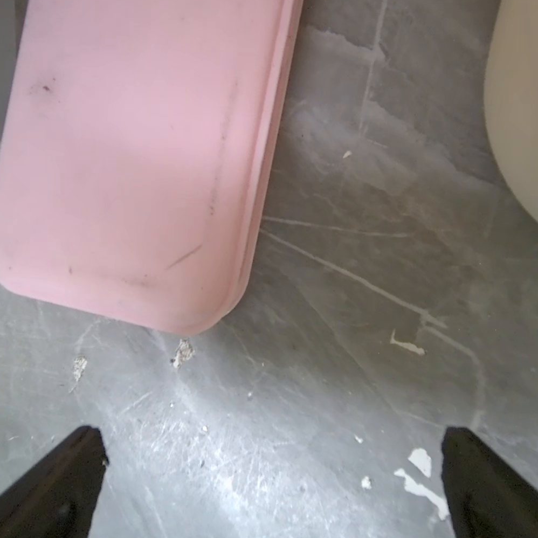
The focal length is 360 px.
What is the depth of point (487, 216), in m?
0.135
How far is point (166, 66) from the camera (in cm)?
11.9
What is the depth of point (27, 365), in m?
0.153
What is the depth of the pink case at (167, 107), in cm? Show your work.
Physical span ≈ 9.1 cm
Opposite edges: (14, 78), (277, 129)
Apparent span = sqrt((277 - 14)^2 + (129 - 78)^2) = 268 px
Distance from the camera = focal length * physical span / apparent span = 360 * 9.1 / 268 = 12.2 cm
